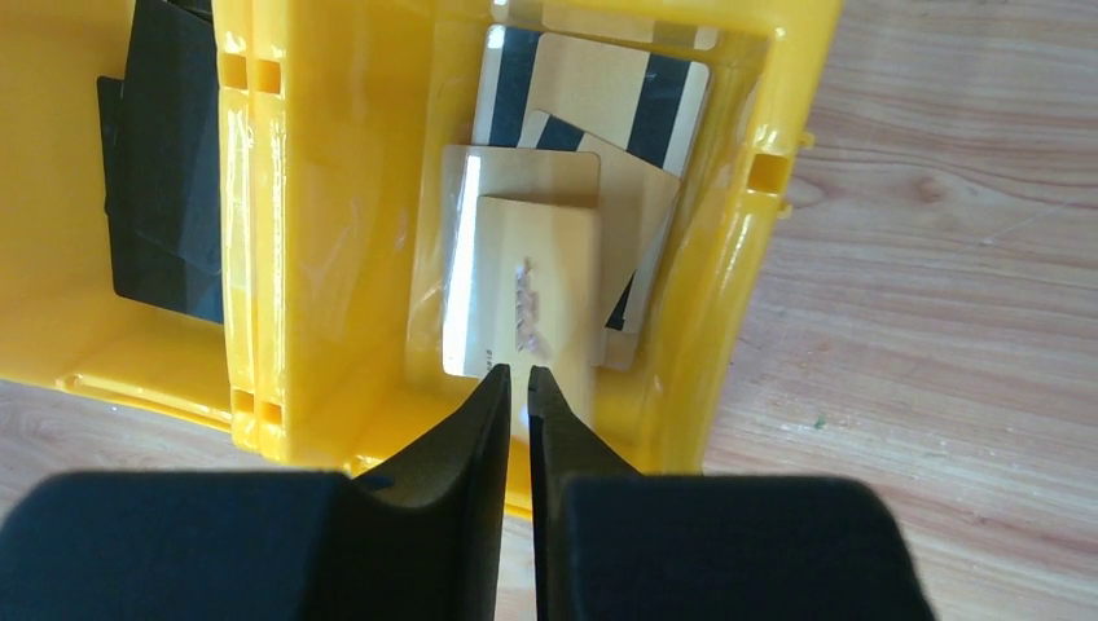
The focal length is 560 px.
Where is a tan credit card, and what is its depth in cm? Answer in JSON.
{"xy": [519, 322], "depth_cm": 19.1}
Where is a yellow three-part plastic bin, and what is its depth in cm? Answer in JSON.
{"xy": [348, 74], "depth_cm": 14.3}
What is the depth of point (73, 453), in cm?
29.8
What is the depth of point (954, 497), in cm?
20.5
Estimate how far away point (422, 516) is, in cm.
5.6
